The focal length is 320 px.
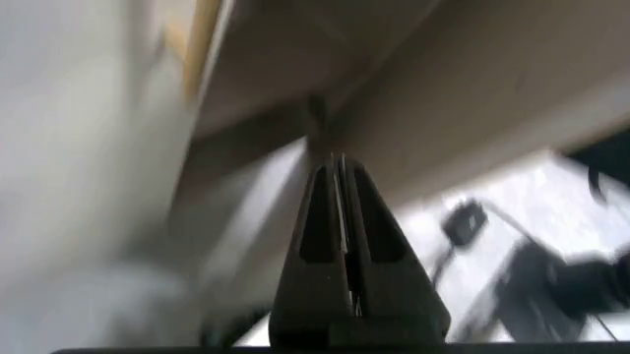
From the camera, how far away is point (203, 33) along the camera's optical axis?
16.5cm

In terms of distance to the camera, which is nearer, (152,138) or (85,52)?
(85,52)

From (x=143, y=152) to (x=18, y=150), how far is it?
0.108 m

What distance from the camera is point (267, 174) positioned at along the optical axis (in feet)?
2.733

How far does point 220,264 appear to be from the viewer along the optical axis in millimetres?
703

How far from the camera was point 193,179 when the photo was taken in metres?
0.647

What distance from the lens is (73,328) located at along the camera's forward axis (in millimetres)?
538

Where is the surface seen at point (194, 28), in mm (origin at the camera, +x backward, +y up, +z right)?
(-163, 77, -60)

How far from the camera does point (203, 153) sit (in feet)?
2.131

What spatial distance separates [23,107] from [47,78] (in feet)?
0.075

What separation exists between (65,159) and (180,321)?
1.642ft

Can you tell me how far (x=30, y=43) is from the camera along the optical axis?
13.9cm

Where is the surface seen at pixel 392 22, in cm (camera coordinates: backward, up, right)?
(-51.8, 25.5, 12.8)

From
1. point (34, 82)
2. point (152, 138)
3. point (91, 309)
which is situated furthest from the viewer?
point (91, 309)

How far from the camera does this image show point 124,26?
0.163 metres

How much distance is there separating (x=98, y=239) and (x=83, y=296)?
19.9cm

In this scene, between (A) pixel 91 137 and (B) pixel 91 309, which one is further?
(B) pixel 91 309

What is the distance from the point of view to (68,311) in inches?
21.31

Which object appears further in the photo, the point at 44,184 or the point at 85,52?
the point at 44,184

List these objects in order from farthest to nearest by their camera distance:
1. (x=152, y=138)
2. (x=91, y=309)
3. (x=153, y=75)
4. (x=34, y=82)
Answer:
(x=91, y=309) → (x=152, y=138) → (x=153, y=75) → (x=34, y=82)

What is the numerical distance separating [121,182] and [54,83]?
0.592ft

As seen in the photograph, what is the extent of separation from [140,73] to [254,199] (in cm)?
60.2

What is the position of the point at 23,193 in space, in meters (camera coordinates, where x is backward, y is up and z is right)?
(-0.230, -0.011, -0.211)
